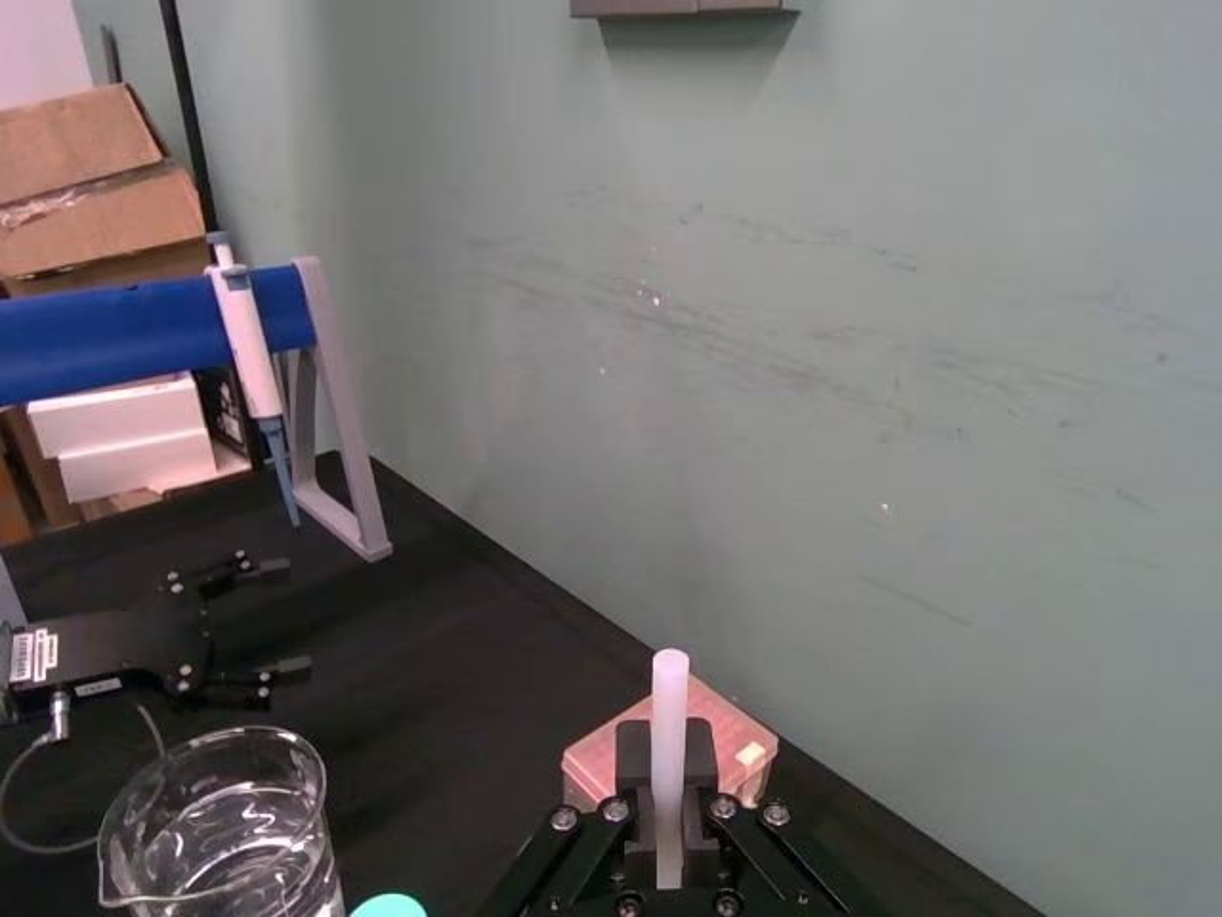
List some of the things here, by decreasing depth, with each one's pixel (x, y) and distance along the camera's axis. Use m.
cardboard box: [16, 528]; 1.827 m
white box: [170, 461]; 1.673 m
cardboard box: [191, 258]; 1.653 m
cardboard box: [92, 511]; 1.634 m
cardboard box: [163, 209]; 1.588 m
white box: [98, 419]; 1.585 m
cardboard box: [102, 132]; 1.514 m
white pipette: [235, 298]; 0.583 m
glass beaker: [230, 822]; 0.393 m

